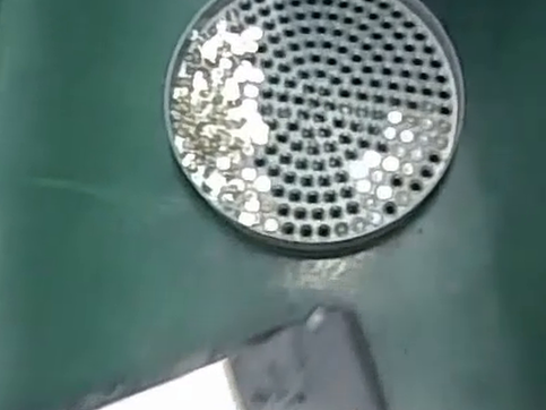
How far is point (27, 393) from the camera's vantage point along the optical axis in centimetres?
29.8

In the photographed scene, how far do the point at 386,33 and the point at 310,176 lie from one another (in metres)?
0.068

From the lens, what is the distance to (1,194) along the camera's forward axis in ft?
1.079

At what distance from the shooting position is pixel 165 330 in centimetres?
30.9

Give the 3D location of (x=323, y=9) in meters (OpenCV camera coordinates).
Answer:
(0.021, -0.081, 0.329)

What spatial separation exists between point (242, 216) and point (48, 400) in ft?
0.302

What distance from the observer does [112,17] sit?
0.344 m

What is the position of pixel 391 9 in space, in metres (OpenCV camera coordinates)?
(0.049, -0.081, 0.327)

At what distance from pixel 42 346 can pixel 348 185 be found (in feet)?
0.414

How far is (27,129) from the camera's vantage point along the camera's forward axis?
334mm

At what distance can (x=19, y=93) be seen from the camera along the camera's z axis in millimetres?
336

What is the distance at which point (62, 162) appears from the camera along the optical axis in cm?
33.1

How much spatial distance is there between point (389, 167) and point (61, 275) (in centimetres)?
13.2

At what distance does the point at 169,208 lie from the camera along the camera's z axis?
328 millimetres

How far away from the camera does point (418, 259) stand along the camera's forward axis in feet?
1.037

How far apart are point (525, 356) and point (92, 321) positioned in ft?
0.527

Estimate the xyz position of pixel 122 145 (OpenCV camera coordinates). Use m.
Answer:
(-0.061, -0.025, 0.334)

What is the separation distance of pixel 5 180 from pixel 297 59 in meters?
0.126
